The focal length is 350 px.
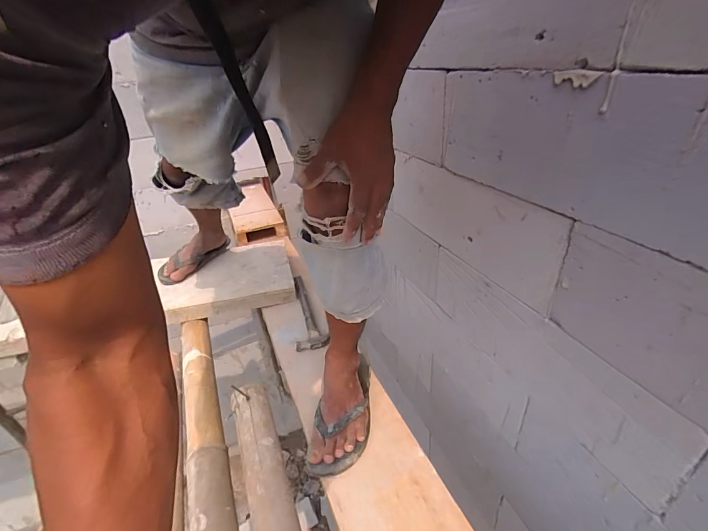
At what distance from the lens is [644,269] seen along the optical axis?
0.47 meters

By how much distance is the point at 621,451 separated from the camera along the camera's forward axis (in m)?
0.58

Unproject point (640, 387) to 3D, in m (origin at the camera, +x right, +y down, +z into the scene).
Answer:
(0.427, 0.181, 0.523)

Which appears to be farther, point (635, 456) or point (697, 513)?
point (635, 456)

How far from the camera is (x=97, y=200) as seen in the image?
0.613 ft

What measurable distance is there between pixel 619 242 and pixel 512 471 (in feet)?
2.28

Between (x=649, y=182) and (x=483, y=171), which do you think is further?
(x=483, y=171)

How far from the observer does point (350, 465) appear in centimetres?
62.3

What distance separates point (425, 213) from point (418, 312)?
37.4 cm

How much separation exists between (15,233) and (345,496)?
602mm

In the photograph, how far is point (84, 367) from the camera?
233 mm

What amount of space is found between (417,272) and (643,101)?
72.4cm

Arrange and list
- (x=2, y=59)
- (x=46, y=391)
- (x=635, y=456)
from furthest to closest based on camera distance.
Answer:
1. (x=635, y=456)
2. (x=46, y=391)
3. (x=2, y=59)

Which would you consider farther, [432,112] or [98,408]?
[432,112]

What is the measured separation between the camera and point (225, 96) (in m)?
0.53

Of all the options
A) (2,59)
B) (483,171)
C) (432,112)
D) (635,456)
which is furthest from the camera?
(432,112)

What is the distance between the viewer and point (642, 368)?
51.2cm

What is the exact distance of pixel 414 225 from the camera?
103.8cm

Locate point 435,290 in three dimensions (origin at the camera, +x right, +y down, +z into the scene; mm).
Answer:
(242, 73, 1042)

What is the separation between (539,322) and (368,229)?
1.434ft

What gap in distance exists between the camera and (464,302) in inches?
36.09

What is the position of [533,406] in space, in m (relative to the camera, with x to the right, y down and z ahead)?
(0.380, 0.299, 0.745)

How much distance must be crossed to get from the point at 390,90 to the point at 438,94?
454 mm
